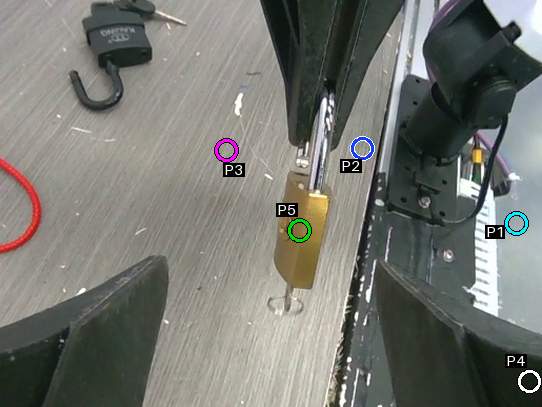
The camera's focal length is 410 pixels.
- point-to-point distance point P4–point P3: 35.0 centimetres
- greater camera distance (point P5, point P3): point P3
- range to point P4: 5.7 centimetres
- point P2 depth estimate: 42.9 centimetres
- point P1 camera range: 41.6 centimetres
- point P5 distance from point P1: 35.1 centimetres
